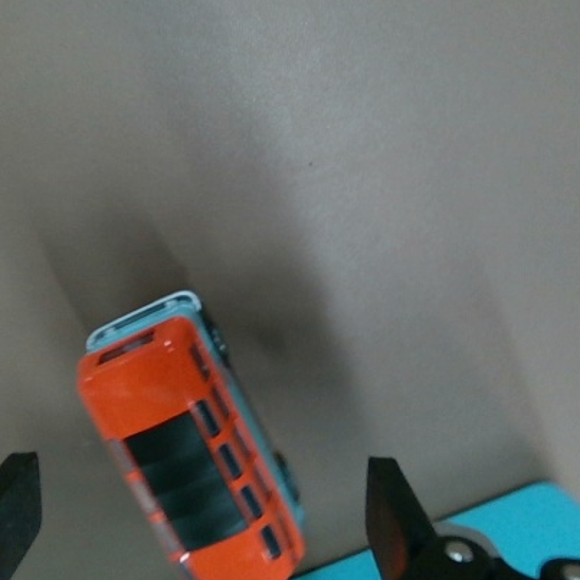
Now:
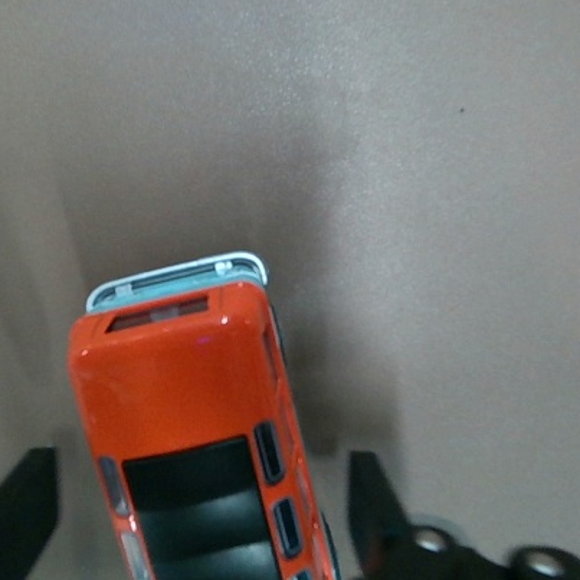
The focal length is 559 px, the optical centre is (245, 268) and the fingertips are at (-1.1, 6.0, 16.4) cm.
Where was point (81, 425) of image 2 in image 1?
[93, 422]
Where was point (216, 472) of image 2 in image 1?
[176, 435]
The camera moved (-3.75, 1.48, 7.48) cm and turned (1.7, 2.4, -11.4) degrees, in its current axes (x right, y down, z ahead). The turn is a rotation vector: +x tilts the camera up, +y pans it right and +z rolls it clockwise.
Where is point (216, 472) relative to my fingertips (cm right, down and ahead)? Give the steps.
In image 1: (176, 435)
Lens distortion: small
Corrected for the turn = (176, 435) rotated by (-1.7, -2.4, 11.4) degrees = (118, 435)
Disparity in x = 118 - 216 = -98 px
Pixels from centre = 118 - 245 = -127 px
Depth = (focal length · move right - pixels from centre · move ahead) / disparity = (559 · (-3.75) - (-127) · 7.48) / (-98) = (-2096.25 - (-949.96)) / (-98) = -1146.29 / (-98) = 11.7 cm
Right of the camera = (x - centre x) · depth / focal length = (216 - 245) · 11.7 / 559 = -0.6 cm
Down from the camera = (y - centre y) · depth / focal length = (472 - 268) · 11.7 / 559 = 4.3 cm
Offset = (right, down, depth) - fingertips = (-0.6, 4.3, 11.7) - (-1.1, 6.0, 16.4) = (0.5, -1.7, -4.7) cm
Would the fingertips close on that exact spot? no
